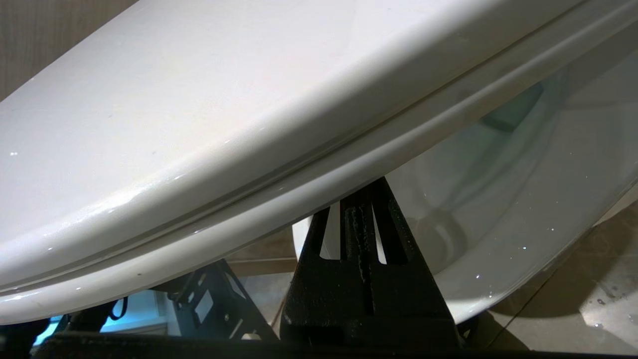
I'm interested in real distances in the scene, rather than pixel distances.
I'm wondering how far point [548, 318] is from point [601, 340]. about 7.2 cm
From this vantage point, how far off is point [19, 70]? about 51.1 cm
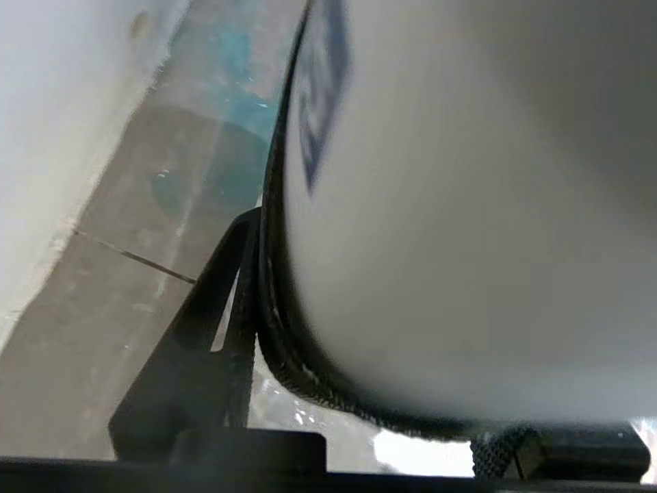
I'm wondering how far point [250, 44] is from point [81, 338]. about 19.2 cm
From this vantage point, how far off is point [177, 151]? about 24.6 cm
